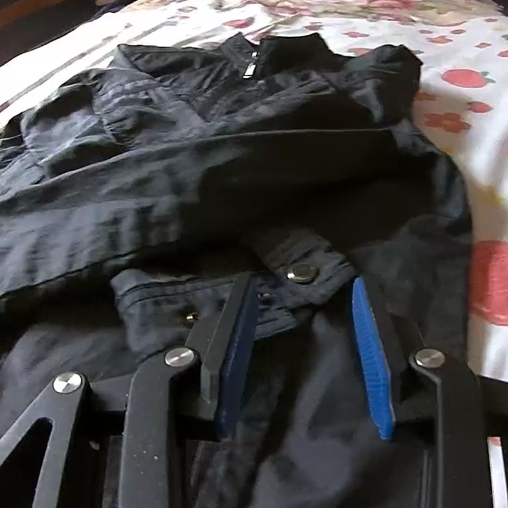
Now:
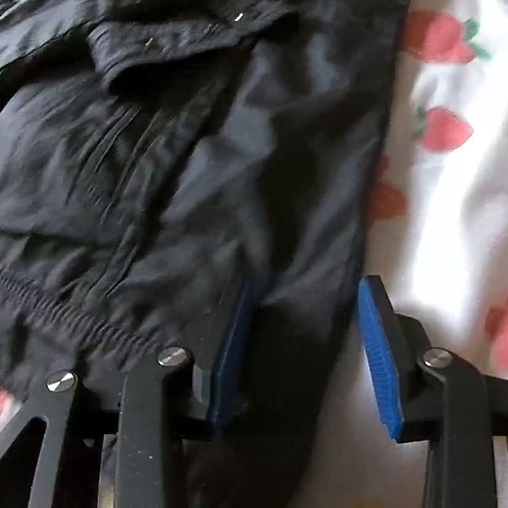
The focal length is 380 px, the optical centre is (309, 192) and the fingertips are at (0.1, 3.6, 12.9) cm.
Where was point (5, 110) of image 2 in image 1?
[18, 350]
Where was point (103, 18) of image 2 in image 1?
[128, 259]
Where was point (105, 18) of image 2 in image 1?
[131, 261]
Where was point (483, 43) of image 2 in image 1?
out of view
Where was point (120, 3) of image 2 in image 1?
[148, 238]
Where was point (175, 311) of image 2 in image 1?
out of view
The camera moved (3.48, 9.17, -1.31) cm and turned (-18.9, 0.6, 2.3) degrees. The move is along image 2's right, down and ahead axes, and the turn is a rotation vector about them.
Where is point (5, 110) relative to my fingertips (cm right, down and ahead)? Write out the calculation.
Match in image 1: (18, 350)
Lens distortion: too large to triangulate
Depth ≈ 17.6 cm
Right of the camera ≈ -18.9 cm
Down from the camera ≈ -5.1 cm
From the fingertips = (right, down, depth) − fingertips = (-18.9, -5.1, 17.6) − (0.1, 3.6, 12.9) = (-19.0, -8.7, 4.7) cm
Is that point where the fingertips would close? no
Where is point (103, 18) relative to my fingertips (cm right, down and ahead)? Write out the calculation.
Match in image 1: (128, 259)
Lens distortion: too large to triangulate
Depth ≈ 20.3 cm
Right of the camera ≈ -13.5 cm
Down from the camera ≈ -11.4 cm
From the fingertips = (right, down, depth) − fingertips = (-13.5, -11.4, 20.3) − (0.1, 3.6, 12.9) = (-13.6, -15.0, 7.4) cm
Is that point where the fingertips would close? no
